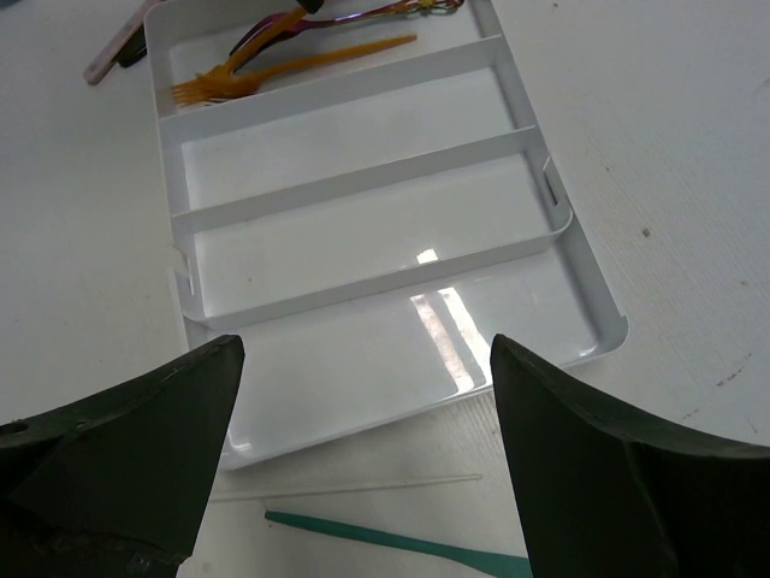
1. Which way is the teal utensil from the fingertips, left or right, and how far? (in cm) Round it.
Best guess: 6 centimetres right.
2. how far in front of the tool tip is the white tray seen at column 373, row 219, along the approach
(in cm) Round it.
Roughly 18 centimetres.
